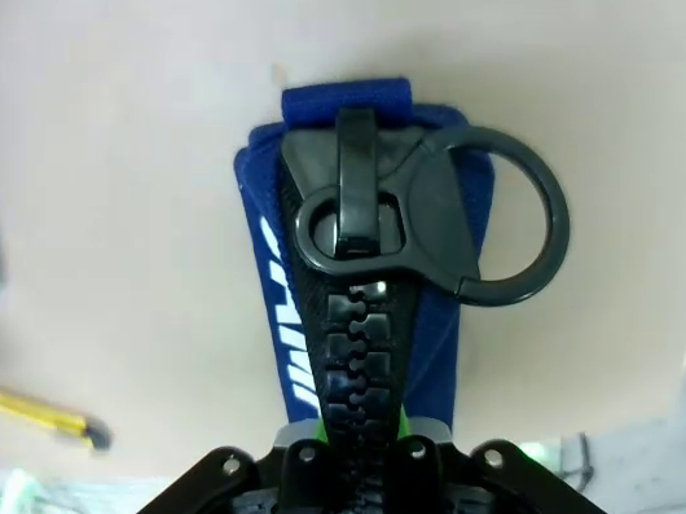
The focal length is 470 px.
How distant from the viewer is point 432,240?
3.83 inches

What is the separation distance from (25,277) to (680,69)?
410 millimetres

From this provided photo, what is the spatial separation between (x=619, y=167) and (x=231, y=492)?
22.8cm

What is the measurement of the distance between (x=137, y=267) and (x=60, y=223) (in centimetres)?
5.7

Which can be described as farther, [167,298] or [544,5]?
[167,298]

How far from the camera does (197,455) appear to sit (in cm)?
34.3

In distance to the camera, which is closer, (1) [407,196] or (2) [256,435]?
(1) [407,196]

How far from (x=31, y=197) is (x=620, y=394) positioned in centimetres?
41.1

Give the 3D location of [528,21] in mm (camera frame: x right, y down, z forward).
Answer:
(83, -106, 182)

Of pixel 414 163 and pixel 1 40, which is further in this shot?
pixel 1 40

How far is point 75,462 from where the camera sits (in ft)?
1.23

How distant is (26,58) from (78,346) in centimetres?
19.8

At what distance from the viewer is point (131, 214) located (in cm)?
24.2

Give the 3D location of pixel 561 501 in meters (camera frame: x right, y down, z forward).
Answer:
(0.045, 0.050, 0.081)

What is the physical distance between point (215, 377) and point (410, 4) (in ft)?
0.81

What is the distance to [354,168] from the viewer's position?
96 millimetres

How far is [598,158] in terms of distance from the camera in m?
0.21

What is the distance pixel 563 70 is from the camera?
19.1cm

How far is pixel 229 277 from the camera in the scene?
258mm

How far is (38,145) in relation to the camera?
223mm

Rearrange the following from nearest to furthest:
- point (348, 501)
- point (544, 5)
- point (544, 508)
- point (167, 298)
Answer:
point (544, 508)
point (348, 501)
point (544, 5)
point (167, 298)

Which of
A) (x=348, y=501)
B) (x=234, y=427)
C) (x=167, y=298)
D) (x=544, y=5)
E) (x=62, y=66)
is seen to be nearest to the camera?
(x=348, y=501)

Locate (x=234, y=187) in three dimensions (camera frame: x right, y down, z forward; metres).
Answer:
(-0.054, -0.035, 0.231)
